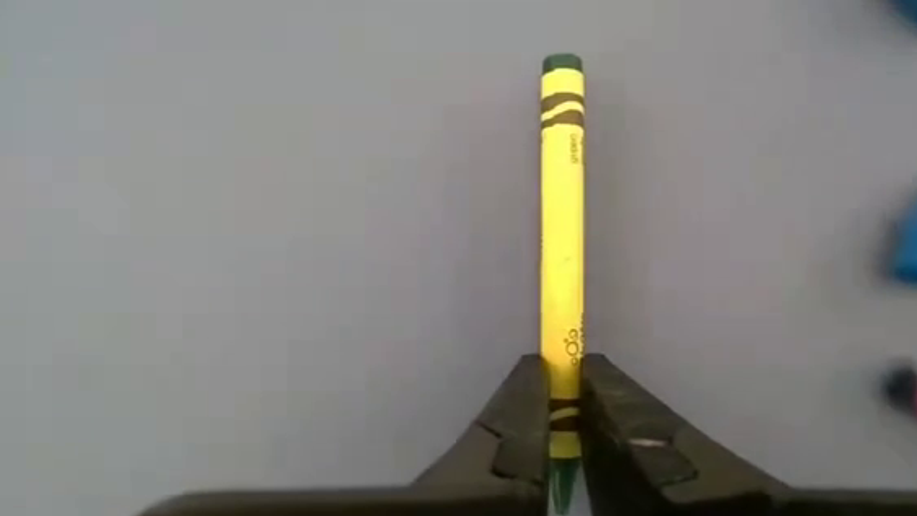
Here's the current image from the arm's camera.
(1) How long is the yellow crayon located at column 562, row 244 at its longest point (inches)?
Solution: Approximately 3.5 inches.
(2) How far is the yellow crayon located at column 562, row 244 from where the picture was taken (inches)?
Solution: Approximately 3.9 inches.
